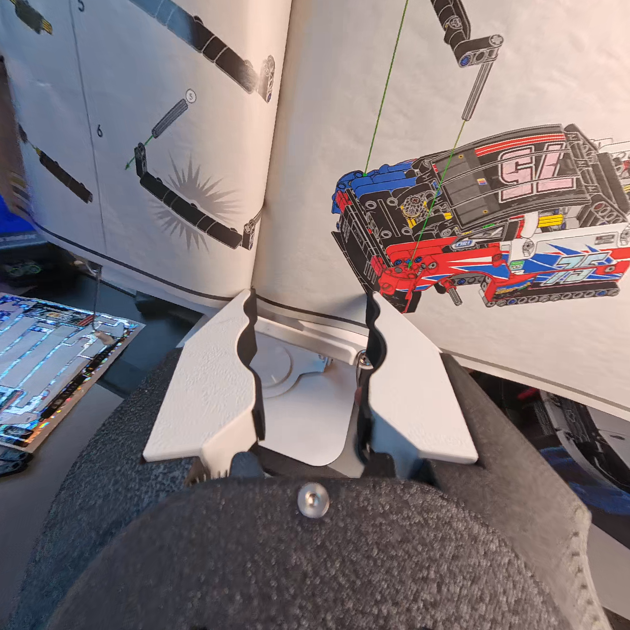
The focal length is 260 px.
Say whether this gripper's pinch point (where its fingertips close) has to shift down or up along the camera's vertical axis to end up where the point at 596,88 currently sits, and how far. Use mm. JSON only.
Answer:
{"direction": "up", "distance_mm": 77}

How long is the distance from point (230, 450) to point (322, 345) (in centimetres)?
9.4

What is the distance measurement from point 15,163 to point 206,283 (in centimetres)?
15.7

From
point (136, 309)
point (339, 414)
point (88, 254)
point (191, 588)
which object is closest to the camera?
point (191, 588)

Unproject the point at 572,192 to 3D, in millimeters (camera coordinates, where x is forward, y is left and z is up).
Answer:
(120, -117, 56)

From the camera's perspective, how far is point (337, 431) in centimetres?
28.3

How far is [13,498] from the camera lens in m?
0.219

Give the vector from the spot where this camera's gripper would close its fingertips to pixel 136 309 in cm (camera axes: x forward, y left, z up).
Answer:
(21.4, 24.8, -0.6)

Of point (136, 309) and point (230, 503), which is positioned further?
point (136, 309)

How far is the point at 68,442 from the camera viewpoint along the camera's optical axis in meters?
0.250

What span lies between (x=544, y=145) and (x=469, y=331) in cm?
9.1

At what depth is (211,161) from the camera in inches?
4.87

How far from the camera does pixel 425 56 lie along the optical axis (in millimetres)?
112

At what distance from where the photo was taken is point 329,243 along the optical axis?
0.145 metres

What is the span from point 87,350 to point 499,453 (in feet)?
1.293

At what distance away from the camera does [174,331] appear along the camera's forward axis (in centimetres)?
34.9

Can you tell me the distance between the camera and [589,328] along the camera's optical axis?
138 millimetres

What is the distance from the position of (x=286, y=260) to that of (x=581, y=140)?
0.143 m

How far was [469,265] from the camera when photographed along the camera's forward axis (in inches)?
5.44

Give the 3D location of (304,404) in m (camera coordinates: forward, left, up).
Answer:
(0.299, 0.012, -0.101)

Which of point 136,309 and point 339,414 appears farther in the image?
point 136,309

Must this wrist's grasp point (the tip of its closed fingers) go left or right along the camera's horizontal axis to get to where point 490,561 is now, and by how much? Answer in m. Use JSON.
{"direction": "right", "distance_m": 0.028}

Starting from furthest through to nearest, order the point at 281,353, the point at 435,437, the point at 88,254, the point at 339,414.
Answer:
the point at 281,353 → the point at 339,414 → the point at 88,254 → the point at 435,437

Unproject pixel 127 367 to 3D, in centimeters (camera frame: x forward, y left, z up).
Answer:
(30.7, 21.8, -6.0)

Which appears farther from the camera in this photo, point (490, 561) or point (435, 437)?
point (435, 437)

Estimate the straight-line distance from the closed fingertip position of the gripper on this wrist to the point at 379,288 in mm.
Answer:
36

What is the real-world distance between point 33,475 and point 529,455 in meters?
0.356
